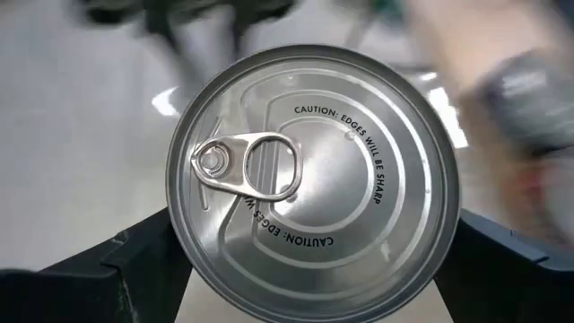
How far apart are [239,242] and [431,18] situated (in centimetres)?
42.6

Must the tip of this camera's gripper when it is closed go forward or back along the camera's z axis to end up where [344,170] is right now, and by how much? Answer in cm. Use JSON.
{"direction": "back", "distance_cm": 2.8}

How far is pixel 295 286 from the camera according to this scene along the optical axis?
75 millimetres

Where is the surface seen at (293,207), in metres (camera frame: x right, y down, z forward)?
(0.002, 0.012, 0.079)

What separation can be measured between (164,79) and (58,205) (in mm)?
179

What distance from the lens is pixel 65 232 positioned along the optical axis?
261mm

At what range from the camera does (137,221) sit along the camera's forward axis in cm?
28.0

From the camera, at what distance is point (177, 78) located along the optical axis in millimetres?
363

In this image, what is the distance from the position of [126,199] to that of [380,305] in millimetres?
280

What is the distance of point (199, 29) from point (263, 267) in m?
0.410

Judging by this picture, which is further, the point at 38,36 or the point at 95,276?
the point at 38,36

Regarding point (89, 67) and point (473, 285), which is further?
point (89, 67)

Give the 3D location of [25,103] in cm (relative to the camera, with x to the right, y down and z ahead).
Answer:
(-27.3, -6.1, 30.4)

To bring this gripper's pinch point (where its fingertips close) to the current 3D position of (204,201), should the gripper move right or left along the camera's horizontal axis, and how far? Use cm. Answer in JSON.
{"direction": "left", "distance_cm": 3.3}

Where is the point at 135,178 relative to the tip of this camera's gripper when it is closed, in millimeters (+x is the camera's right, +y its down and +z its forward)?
(-164, -2, 189)

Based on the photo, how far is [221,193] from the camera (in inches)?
3.14

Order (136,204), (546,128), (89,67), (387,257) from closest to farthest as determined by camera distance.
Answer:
(387,257) → (546,128) → (136,204) → (89,67)

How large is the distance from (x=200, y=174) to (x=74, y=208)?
264mm

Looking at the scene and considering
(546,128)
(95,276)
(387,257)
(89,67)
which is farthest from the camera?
(89,67)

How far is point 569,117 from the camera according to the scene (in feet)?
0.710

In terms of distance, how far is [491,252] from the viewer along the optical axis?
70 mm

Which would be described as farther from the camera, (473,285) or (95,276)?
(473,285)

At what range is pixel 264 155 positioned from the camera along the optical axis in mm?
81

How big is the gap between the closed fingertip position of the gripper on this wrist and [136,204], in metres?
0.239

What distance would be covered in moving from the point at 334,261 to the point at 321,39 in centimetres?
44.2

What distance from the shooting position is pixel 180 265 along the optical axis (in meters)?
0.084

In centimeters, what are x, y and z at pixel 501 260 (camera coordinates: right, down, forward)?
(5.1, 2.3, 6.8)
